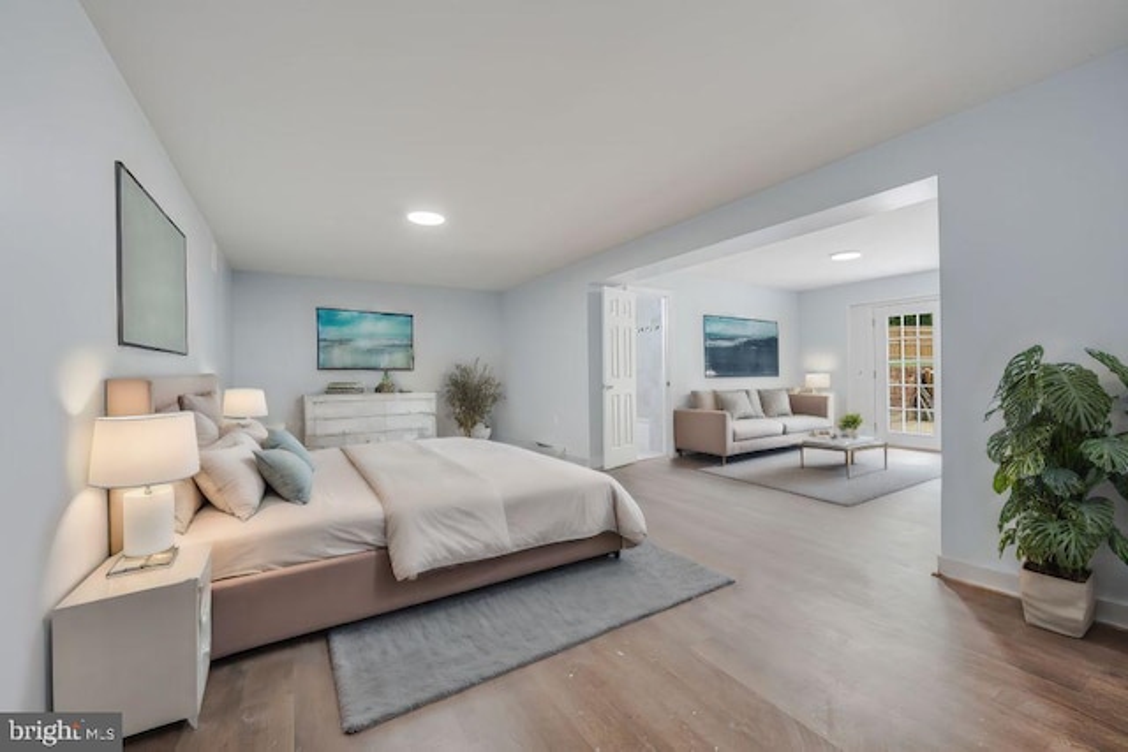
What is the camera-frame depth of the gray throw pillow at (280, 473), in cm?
222.7
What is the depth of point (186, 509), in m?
1.914
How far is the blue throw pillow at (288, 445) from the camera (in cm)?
271.1
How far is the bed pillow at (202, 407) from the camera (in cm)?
277.0
